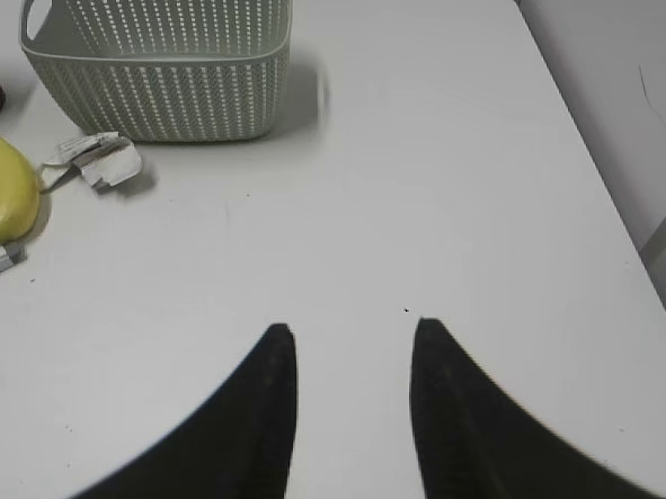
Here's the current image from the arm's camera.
Please report the distance between the lens and the basket @ (149, 70). Use inches.
=> 16.5 inches
Need to know: does aligning with the basket @ (149, 70) require a leftward move of the jaws? (yes/no)
=> Yes
